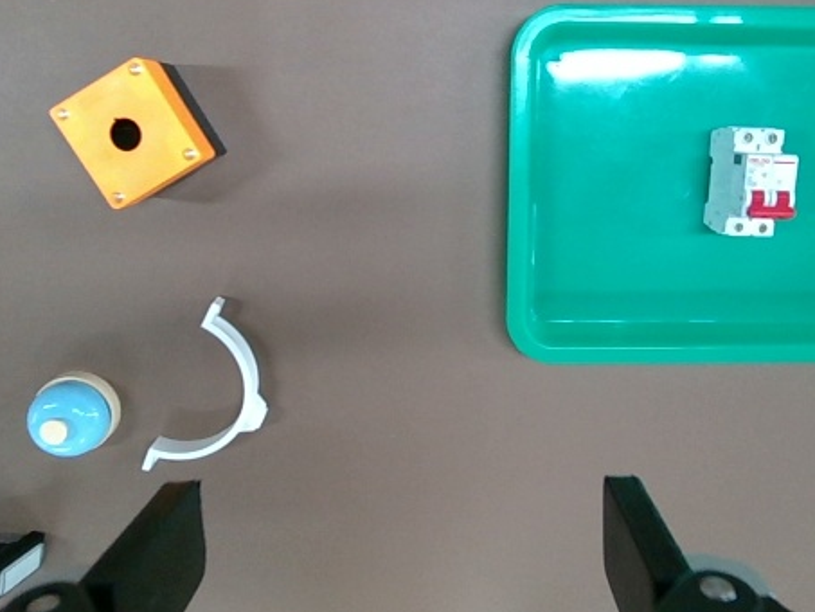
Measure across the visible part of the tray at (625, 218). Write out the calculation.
True span ~ 26.4 cm
Opposite edges: (735, 362), (740, 8)
Span in pixels = sqrt((740 - 735)**2 + (362 - 8)**2) = 354 px
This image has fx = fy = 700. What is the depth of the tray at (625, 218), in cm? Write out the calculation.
Distance = focal length * true span / span in pixels = 700 * 26.4 / 354 = 52.2 cm
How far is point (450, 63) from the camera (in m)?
0.52
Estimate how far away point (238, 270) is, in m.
0.54
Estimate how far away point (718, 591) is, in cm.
10.3
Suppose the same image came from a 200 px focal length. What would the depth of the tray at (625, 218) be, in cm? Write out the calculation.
Distance = focal length * true span / span in pixels = 200 * 26.4 / 354 = 14.9 cm
